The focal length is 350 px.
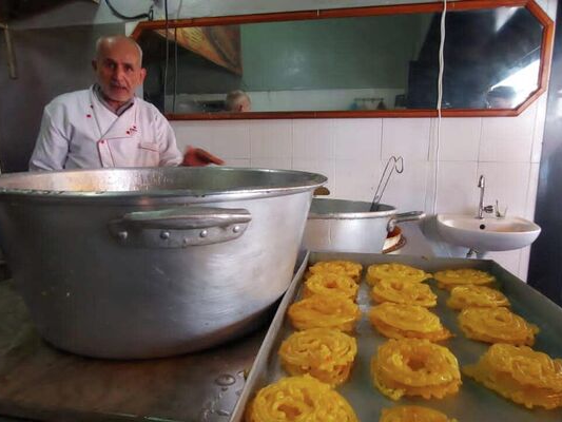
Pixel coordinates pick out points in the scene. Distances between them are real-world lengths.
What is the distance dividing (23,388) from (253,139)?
1786 mm

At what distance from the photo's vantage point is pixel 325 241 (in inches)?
39.3

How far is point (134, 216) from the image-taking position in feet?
1.19

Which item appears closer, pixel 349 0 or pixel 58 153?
pixel 58 153

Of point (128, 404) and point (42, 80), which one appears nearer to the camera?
point (128, 404)

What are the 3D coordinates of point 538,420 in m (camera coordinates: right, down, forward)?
(0.30, 0.25, 0.41)

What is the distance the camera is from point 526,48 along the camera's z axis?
67.5 inches

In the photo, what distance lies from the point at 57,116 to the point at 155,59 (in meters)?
0.84

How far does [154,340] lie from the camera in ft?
1.52

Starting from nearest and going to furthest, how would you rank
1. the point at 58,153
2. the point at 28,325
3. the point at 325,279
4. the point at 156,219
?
1. the point at 156,219
2. the point at 28,325
3. the point at 325,279
4. the point at 58,153

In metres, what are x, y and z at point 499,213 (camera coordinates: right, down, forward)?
(1.15, 0.01, 1.82)

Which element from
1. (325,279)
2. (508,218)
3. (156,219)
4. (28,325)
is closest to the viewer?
(156,219)

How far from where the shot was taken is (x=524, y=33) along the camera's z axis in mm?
1711

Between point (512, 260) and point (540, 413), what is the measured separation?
1.79m

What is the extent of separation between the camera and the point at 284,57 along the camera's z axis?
1.96 m

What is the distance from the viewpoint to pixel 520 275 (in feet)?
6.42

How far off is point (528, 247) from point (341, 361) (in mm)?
1908

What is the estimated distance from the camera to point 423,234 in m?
1.95

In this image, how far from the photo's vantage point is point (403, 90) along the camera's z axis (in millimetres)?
1849

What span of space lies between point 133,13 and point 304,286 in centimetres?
220

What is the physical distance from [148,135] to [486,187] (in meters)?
1.77

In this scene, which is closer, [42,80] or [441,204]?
[441,204]

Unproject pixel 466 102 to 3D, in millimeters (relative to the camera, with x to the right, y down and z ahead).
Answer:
(963, -561, 1792)
